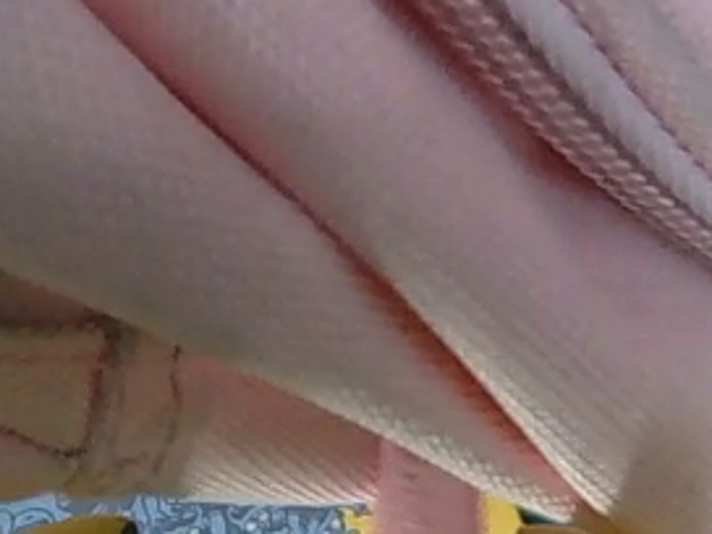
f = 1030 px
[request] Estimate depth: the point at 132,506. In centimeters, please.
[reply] Approx. 14.7cm.
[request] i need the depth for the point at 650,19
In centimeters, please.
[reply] Approx. 7.4cm.
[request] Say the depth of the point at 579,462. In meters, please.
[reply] Approx. 0.081m.
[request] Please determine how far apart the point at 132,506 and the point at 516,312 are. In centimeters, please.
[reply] Approx. 8.8cm.
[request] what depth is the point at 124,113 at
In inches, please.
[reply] Approx. 2.6in.
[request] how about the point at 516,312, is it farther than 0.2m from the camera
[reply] No.
